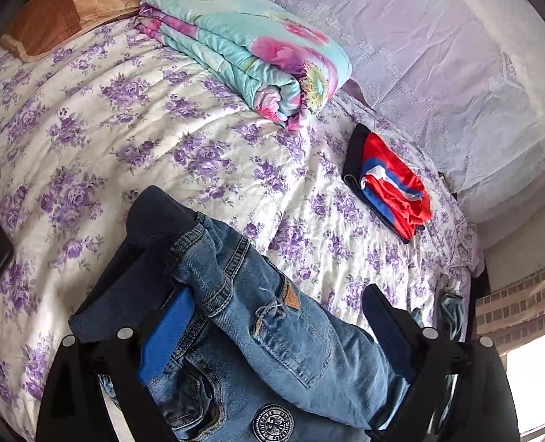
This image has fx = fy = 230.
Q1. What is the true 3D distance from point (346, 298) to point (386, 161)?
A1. 13.2 in

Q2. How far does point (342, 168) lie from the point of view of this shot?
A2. 17.7 in

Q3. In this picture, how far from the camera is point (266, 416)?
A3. 6.3 in

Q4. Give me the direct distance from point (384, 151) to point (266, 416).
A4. 21.7 in

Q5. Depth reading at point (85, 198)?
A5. 6.2 in

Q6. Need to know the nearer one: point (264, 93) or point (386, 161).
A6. point (264, 93)

